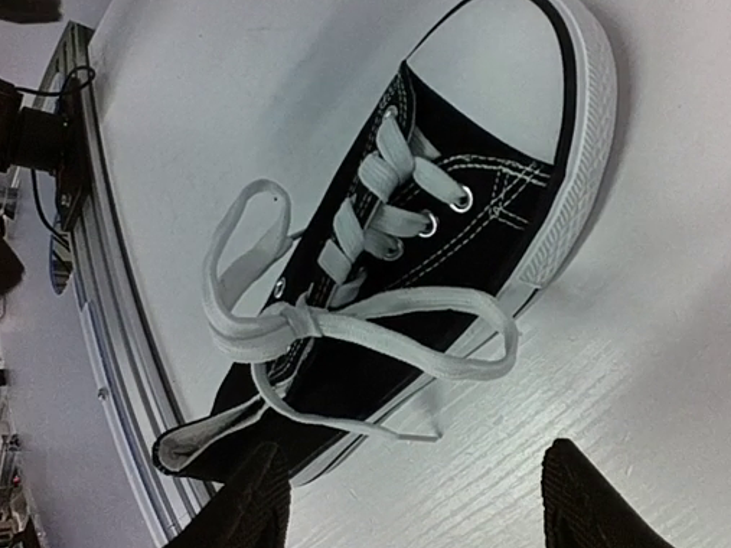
left-right and up-down from the gripper axis to the shoe at <453, 211>:
right: 1.0 cm and up: 1.8 cm
fingers to the shoe at <453, 211> forward along the gripper's axis:
8.1 cm
